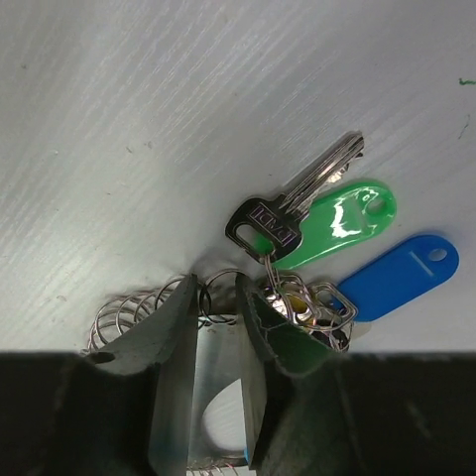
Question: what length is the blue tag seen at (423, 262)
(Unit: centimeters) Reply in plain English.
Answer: I'd put the blue tag seen at (423, 262) at 4.1 centimeters.

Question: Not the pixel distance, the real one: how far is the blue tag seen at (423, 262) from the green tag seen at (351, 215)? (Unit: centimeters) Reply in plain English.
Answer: ~3.5 centimeters

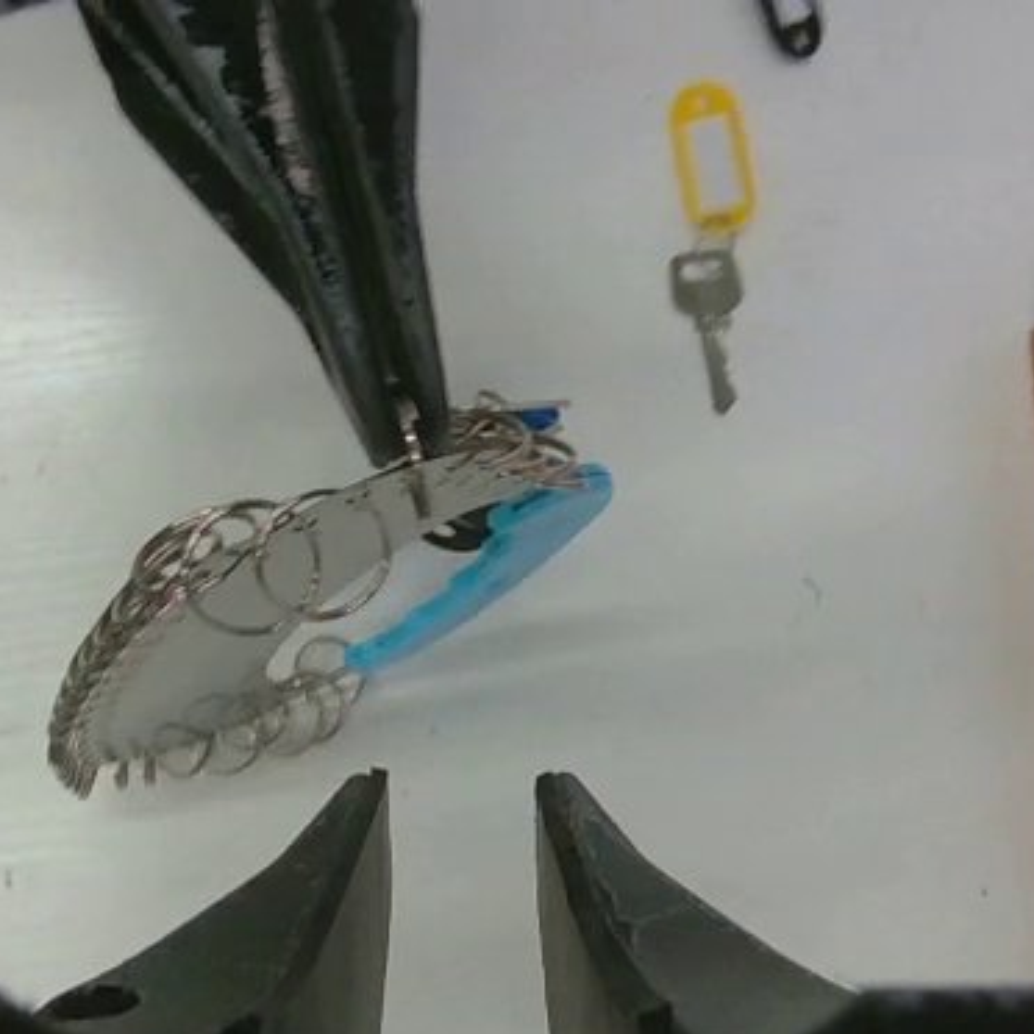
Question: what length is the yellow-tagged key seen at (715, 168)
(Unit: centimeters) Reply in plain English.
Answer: I'd put the yellow-tagged key seen at (715, 168) at 4.9 centimeters.

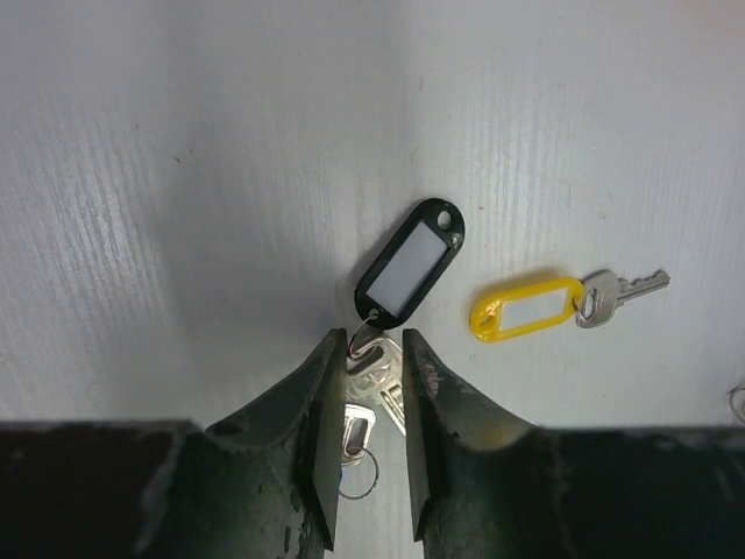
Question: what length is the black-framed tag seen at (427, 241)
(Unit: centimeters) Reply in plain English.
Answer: I'd put the black-framed tag seen at (427, 241) at 4.7 centimeters.

